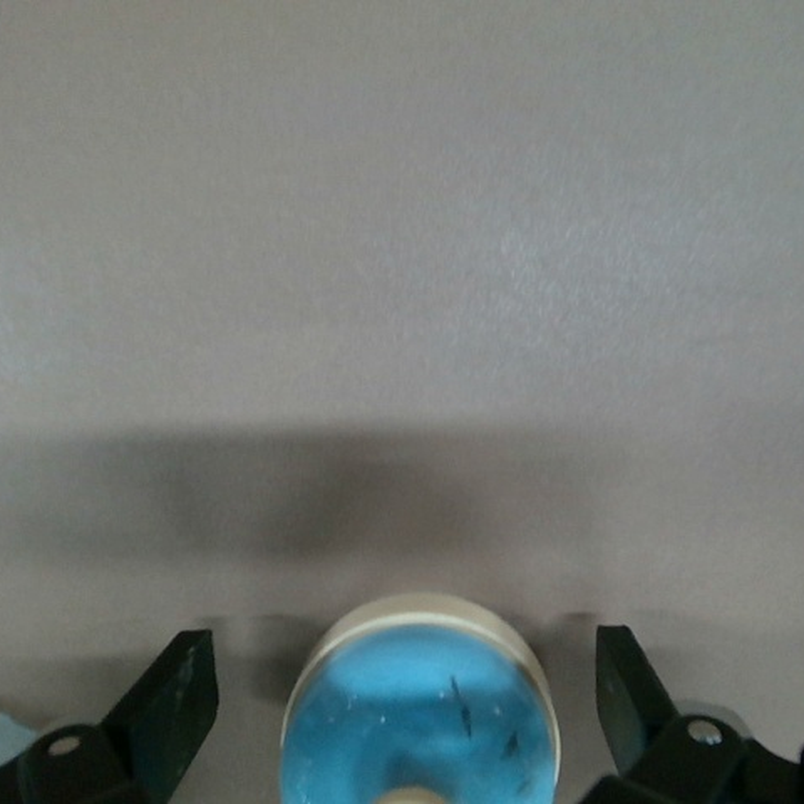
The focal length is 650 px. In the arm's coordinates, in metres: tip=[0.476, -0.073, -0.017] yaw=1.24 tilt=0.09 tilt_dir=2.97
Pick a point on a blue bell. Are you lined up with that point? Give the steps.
Blue bell: pixel (416, 711)
Going straight down, the gripper lands at: (404, 640)
Offset right in the picture ≈ 0.004 m
Offset up in the picture ≈ 0.000 m
Picture right, in the arm's axes = (cos(yaw), sin(yaw)) = (cos(1.24), sin(1.24)) = (0.325, 0.946)
Picture up, in the arm's axes = (-sin(yaw), cos(yaw)) = (-0.946, 0.325)
Move = offset right * picture right + offset up * picture up = 0.004 * (0.325, 0.946) + 0.000 * (-0.946, 0.325) = (0.001, 0.004) m
Goal = tip + move = (0.476, -0.073) + (0.001, 0.004) = (0.477, -0.069) m
Length of the move = sqrt(0.001^2 + 0.004^2) = 0.004 m
Lined up (within 0.02 m)? 0.004 < 0.02, so yes
